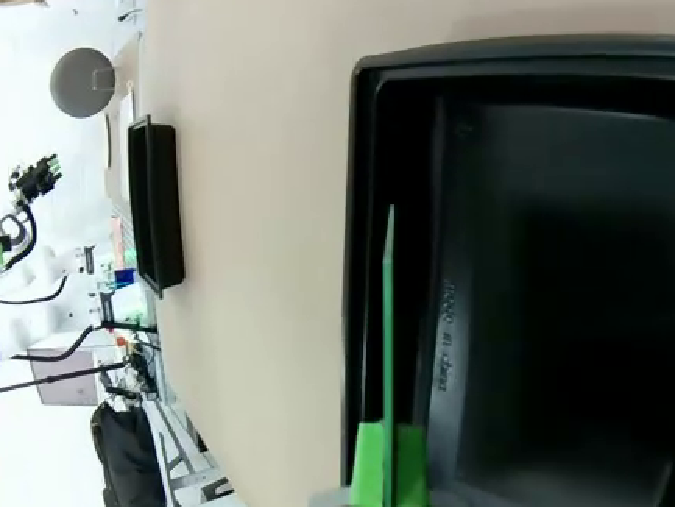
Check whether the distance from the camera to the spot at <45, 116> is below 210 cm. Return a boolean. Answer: false
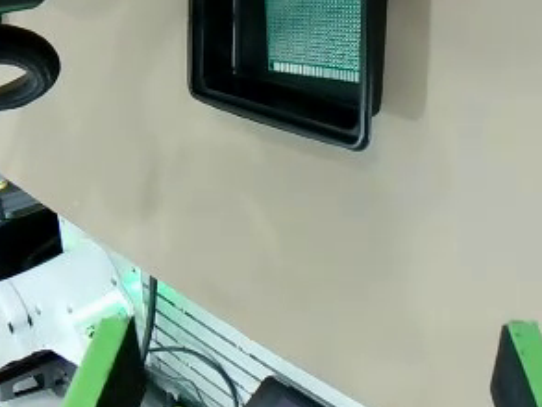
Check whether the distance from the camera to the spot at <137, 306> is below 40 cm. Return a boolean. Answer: false
